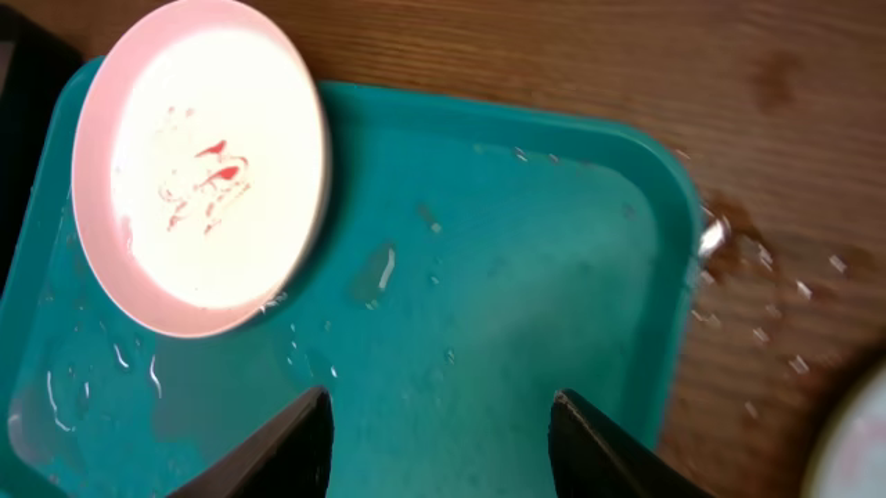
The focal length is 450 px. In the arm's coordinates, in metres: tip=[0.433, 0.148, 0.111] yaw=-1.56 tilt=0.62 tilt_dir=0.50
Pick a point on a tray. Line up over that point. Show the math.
Tray: pixel (526, 289)
Spot straight below the gripper: (520, 350)
Offset right in the picture ≈ 0.003 m
Offset up in the picture ≈ 0.027 m
Picture right, in the arm's axes = (cos(yaw), sin(yaw)) = (cos(-1.56), sin(-1.56)) = (0.011, -1.000)
Picture up, in the arm's axes = (-sin(yaw), cos(yaw)) = (1.000, 0.011)
Move = offset right × picture right + offset up × picture up = 0.003 × (0.011, -1.000) + 0.027 × (1.000, 0.011) = (0.027, -0.003) m
New position = tip + move = (0.433, 0.148) + (0.027, -0.003) = (0.460, 0.145) m
Distance to move = √(0.027² + (-0.003)²) = 0.027 m
Lined up already (within 0.02 m)? 0.027 ≥ 0.02, so no
